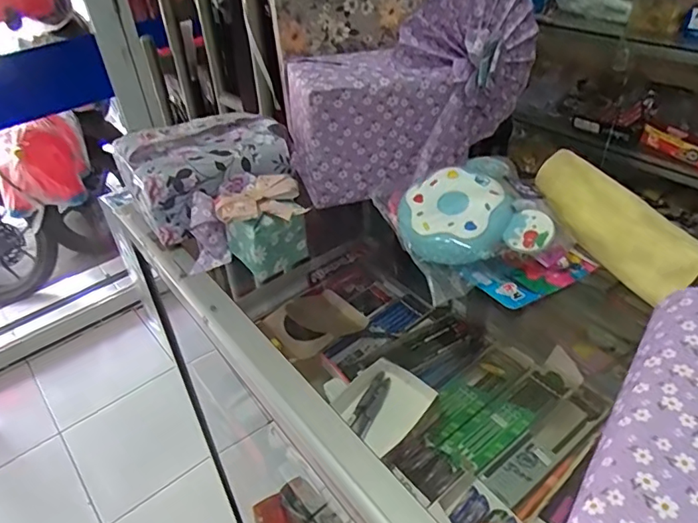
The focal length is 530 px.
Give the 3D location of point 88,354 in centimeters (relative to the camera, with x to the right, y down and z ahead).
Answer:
(-86.5, 30.7, 175.3)

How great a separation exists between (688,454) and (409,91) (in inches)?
15.51

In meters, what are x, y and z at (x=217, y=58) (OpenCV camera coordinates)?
(-0.201, -0.311, 0.810)

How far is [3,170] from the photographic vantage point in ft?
4.527

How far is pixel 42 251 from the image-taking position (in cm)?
185.4

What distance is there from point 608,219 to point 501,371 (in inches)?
10.20

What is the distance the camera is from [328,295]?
751mm

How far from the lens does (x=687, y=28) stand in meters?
0.980

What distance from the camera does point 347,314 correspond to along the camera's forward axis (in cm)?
72.8

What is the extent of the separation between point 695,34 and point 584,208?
76.9cm

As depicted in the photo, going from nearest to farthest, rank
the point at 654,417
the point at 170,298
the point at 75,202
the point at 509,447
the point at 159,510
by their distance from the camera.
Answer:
the point at 654,417 → the point at 509,447 → the point at 170,298 → the point at 159,510 → the point at 75,202

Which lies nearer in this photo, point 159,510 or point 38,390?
point 159,510

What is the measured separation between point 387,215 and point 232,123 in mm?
201

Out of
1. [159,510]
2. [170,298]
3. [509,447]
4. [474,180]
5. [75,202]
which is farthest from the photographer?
[75,202]

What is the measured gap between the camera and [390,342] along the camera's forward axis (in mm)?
688

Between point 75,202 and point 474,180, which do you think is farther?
point 75,202

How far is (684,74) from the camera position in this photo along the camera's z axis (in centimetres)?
130.2

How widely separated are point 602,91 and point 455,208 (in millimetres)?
1036

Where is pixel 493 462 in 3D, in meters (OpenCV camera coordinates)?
(0.153, 0.212, 0.556)

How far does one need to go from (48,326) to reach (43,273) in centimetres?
23.6

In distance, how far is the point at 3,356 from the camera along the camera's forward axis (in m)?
1.623

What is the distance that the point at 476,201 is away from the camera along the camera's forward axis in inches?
19.23

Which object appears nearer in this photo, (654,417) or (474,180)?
(654,417)
